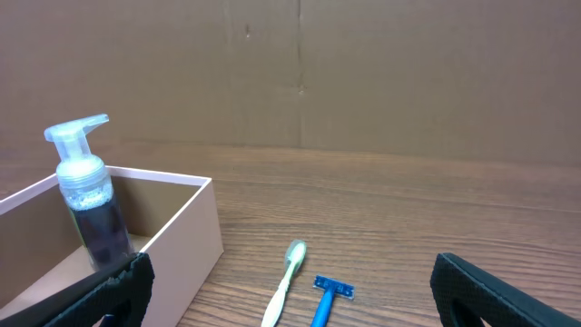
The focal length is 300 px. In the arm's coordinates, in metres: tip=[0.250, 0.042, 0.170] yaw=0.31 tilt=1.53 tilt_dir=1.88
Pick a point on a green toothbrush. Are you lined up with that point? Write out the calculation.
Green toothbrush: pixel (297, 249)
Spot straight below the gripper: below the picture
Error right in the picture ≈ 0.006 m
Error up in the picture ≈ 0.186 m
Picture right, in the arm's axes = (cos(yaw), sin(yaw)) = (cos(0.31), sin(0.31)) = (0.952, 0.305)
Picture up, in the arm's axes = (-sin(yaw), cos(yaw)) = (-0.305, 0.952)
Move = error right × picture right + error up × picture up = 0.006 × (0.952, 0.305) + 0.186 × (-0.305, 0.952) = (-0.051, 0.179) m
Target = tip + move = (0.250, 0.042) + (-0.051, 0.179) = (0.199, 0.221) m
Length of the move = √((-0.051)² + 0.179²) = 0.186 m
Lined up (within 0.02 m)? 0.186 ≥ 0.02, so no
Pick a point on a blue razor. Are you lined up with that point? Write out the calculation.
Blue razor: pixel (333, 287)
Spot straight below the gripper: below the picture
Error right in the picture ≈ 0.041 m
Error up in the picture ≈ 0.139 m
Picture right, in the arm's axes = (cos(yaw), sin(yaw)) = (cos(0.31), sin(0.31)) = (0.952, 0.305)
Picture up, in the arm's axes = (-sin(yaw), cos(yaw)) = (-0.305, 0.952)
Move = error right × picture right + error up × picture up = 0.041 × (0.952, 0.305) + 0.139 × (-0.305, 0.952) = (-0.003, 0.145) m
Target = tip + move = (0.250, 0.042) + (-0.003, 0.145) = (0.247, 0.187) m
Length of the move = √((-0.003)² + 0.145²) = 0.145 m
Lined up (within 0.02 m)? 0.145 ≥ 0.02, so no
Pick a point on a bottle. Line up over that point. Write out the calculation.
Bottle: pixel (85, 185)
Spot straight below the gripper: below the picture
Error right in the picture ≈ -0.207 m
Error up in the picture ≈ 0.182 m
Picture right, in the arm's axes = (cos(yaw), sin(yaw)) = (cos(0.31), sin(0.31)) = (0.952, 0.305)
Picture up, in the arm's axes = (-sin(yaw), cos(yaw)) = (-0.305, 0.952)
Move = error right × picture right + error up × picture up = -0.207 × (0.952, 0.305) + 0.182 × (-0.305, 0.952) = (-0.253, 0.110) m
Target = tip + move = (0.250, 0.042) + (-0.253, 0.110) = (-0.003, 0.152) m
Length of the move = √((-0.253)² + 0.110²) = 0.276 m
Lined up already (within 0.02 m)? 0.276 ≥ 0.02, so no
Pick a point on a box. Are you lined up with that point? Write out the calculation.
Box: pixel (166, 200)
Spot straight below the gripper: below the picture
Error right in the picture ≈ -0.147 m
Error up in the picture ≈ 0.218 m
Picture right, in the arm's axes = (cos(yaw), sin(yaw)) = (cos(0.31), sin(0.31)) = (0.952, 0.305)
Picture up, in the arm's axes = (-sin(yaw), cos(yaw)) = (-0.305, 0.952)
Move = error right × picture right + error up × picture up = -0.147 × (0.952, 0.305) + 0.218 × (-0.305, 0.952) = (-0.206, 0.163) m
Target = tip + move = (0.250, 0.042) + (-0.206, 0.163) = (0.044, 0.205) m
Length of the move = √((-0.206)² + 0.163²) = 0.263 m
Lined up (within 0.02 m)? 0.263 ≥ 0.02, so no
